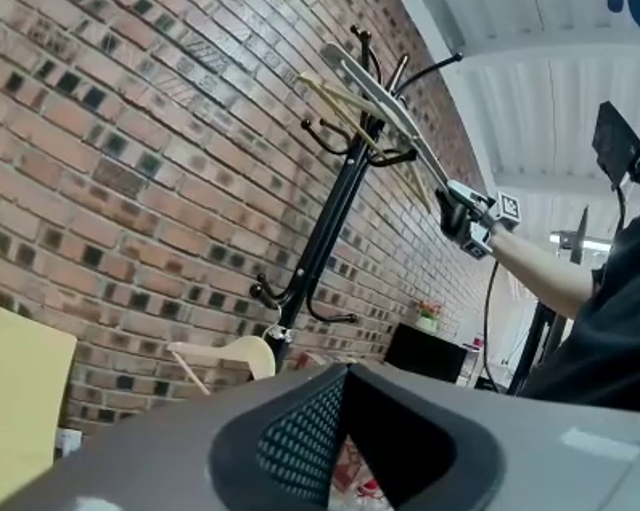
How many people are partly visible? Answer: One person
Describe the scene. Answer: A black coat stand with hangers on it stands in front of a patterned brick wall, seen at a tilt. On the right, a person in dark clothing reaches toward the stand with a device on their hand. A dark screen and a potted plant with reddish flowers are in the background.
Any idea how far the point at x=381, y=49 is from the rack at pixel x=330, y=219 in inches? Tell me briefly. Answer: ~36.2 in
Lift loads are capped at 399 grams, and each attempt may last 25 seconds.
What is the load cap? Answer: The load cap is 399 grams.
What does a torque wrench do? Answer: It tightens a fastener to a chosen torque.
